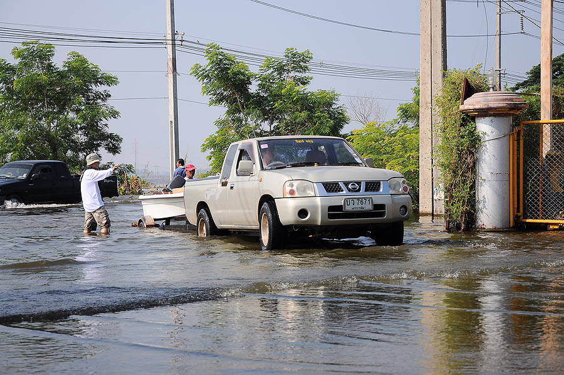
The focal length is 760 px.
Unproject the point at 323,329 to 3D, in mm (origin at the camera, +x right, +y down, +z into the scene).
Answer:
(282, 961, 5133)

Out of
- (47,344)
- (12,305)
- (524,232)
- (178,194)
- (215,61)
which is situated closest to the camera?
(47,344)

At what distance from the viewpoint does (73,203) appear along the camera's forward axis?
2908 centimetres

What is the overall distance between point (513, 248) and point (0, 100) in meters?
35.6

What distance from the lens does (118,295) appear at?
678cm

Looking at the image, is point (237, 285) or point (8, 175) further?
point (8, 175)

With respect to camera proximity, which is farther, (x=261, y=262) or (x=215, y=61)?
(x=215, y=61)

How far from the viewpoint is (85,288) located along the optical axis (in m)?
7.28

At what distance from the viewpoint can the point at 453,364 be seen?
413cm

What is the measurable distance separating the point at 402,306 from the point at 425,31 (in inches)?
454

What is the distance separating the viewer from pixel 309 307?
5.99 m

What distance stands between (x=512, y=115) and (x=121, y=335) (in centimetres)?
937

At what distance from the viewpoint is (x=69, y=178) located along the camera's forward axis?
2880 cm

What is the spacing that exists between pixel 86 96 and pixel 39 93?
2638 millimetres

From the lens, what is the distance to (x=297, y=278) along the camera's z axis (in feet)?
25.2

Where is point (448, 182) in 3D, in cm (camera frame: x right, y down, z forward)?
(288, -9, 1312)

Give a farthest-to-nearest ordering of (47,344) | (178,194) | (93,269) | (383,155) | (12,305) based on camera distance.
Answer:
(383,155) > (178,194) > (93,269) > (12,305) > (47,344)

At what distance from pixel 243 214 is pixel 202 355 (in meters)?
7.27

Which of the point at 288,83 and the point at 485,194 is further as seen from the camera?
the point at 288,83

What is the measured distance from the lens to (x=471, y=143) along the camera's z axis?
12844 mm

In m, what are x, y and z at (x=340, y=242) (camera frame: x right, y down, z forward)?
(0.93, 0.87, 12.05)

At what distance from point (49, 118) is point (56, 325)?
121 feet

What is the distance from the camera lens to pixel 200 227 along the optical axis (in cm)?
1362
